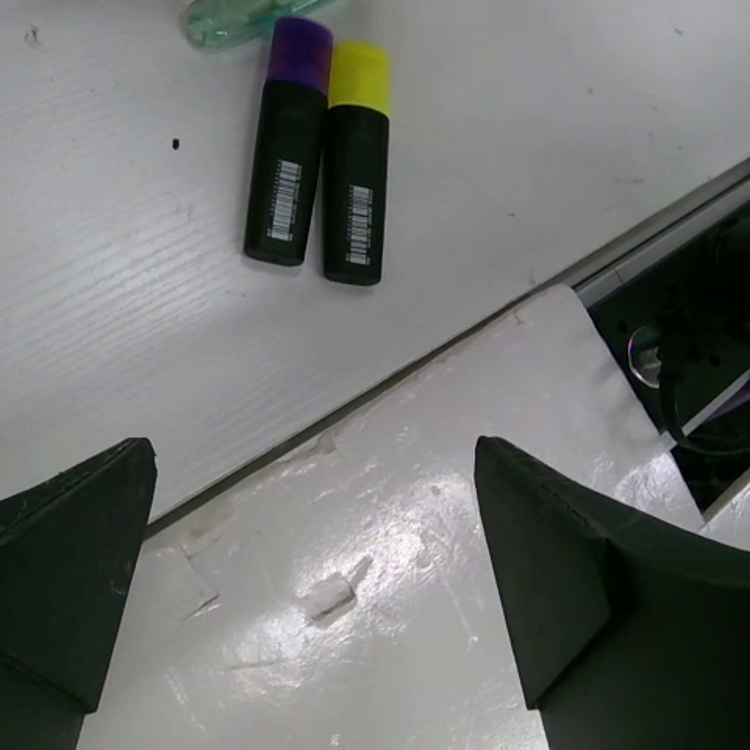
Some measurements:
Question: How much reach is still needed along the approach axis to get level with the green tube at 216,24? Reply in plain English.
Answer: Ignoring sideways offset, the green tube at 216,24 is ahead of the fingertips along the gripper's pointing direction by 0.189 metres.

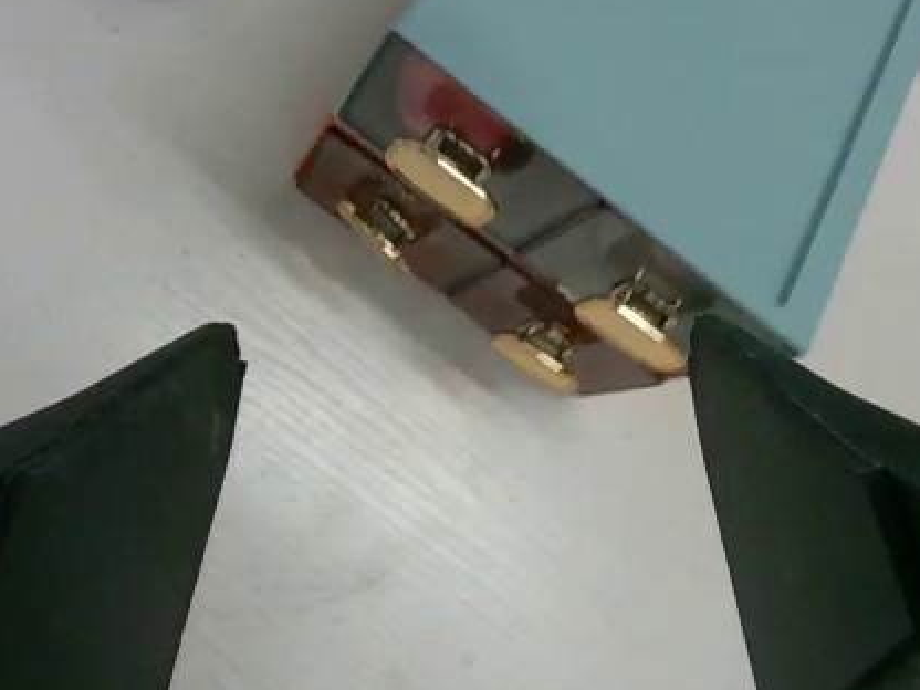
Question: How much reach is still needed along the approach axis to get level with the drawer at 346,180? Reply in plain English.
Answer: Ignoring sideways offset, the drawer at 346,180 is ahead of the fingertips along the gripper's pointing direction by 0.145 metres.

